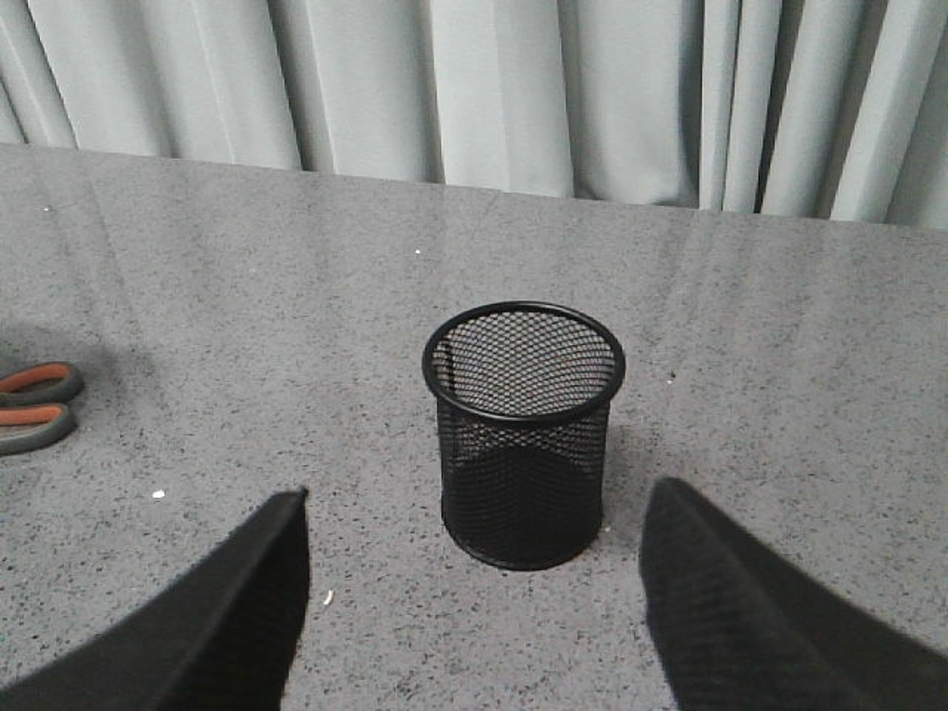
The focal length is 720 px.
From the fingertips, the distance to the scissors at (34, 393) comes to 0.426m.
